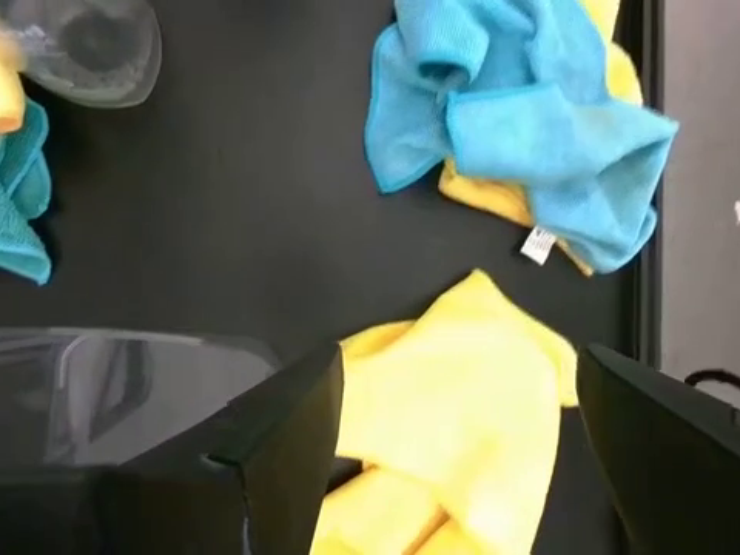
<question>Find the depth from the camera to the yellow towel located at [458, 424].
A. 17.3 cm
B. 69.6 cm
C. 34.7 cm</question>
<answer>C</answer>
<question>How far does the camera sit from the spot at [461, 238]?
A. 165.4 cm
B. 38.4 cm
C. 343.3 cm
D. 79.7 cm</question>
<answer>B</answer>
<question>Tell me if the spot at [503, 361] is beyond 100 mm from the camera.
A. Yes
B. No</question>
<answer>A</answer>
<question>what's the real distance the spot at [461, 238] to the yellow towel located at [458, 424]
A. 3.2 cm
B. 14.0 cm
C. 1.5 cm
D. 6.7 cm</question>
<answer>B</answer>
